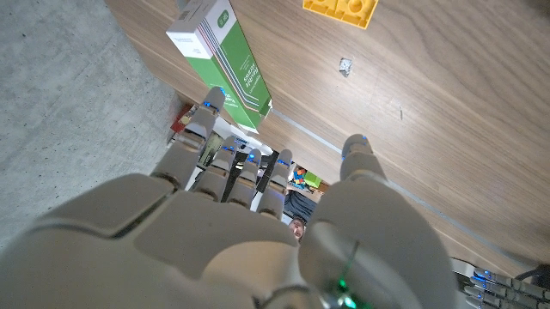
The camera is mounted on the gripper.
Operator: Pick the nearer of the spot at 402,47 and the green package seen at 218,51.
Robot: spot at 402,47
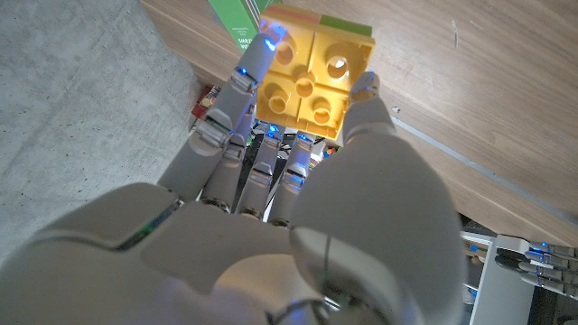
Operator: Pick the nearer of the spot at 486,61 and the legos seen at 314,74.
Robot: legos seen at 314,74
